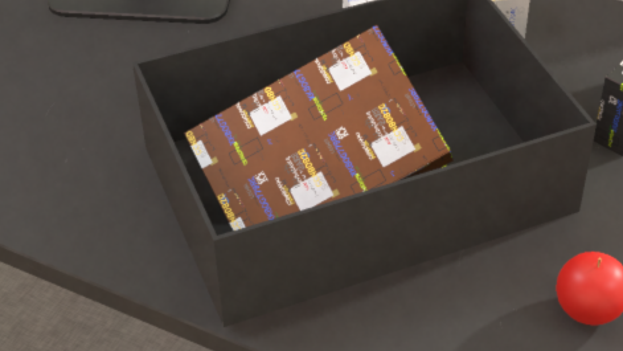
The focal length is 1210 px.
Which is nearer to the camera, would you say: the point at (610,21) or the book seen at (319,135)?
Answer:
The book seen at (319,135)
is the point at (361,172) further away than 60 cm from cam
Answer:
Yes
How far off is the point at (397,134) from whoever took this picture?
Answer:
114.4 cm
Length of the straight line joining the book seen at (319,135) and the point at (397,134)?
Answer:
7.5 cm
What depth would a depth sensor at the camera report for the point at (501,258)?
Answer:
118.0 cm
